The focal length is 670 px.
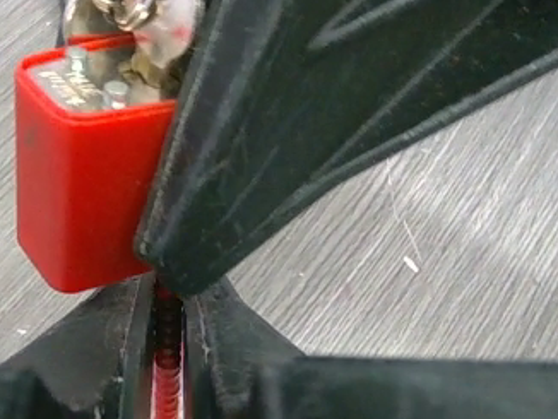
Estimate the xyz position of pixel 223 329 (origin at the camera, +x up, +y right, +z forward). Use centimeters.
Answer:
(-1.7, -0.8, 9.4)

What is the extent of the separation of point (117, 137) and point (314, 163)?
2.8 centimetres

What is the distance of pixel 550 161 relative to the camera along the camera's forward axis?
0.378m

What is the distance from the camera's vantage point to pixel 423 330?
32.5cm

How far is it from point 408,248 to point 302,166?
25.7 centimetres

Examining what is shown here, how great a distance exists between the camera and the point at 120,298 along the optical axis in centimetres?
10.5

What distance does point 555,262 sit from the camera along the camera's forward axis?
13.86 inches

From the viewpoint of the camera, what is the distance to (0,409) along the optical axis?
3.3 cm

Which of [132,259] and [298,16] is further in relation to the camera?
[132,259]

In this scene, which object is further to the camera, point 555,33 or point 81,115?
point 555,33

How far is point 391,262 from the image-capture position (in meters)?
0.337

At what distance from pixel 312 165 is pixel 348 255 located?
0.799 feet

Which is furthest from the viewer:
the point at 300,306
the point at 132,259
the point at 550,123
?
the point at 550,123

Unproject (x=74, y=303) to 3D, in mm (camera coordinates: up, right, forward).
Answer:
(-43, -93, 300)

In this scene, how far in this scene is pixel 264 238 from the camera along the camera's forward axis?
0.095 meters

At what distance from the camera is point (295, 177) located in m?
0.093

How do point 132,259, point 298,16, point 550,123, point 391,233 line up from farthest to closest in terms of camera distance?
point 550,123 > point 391,233 > point 132,259 > point 298,16

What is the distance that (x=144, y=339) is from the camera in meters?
0.092

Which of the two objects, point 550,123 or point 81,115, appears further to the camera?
point 550,123

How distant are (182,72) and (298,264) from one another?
0.244m

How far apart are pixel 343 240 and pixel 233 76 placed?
263mm

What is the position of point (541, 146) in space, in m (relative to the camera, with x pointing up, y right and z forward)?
(0.034, 0.139, 0.381)
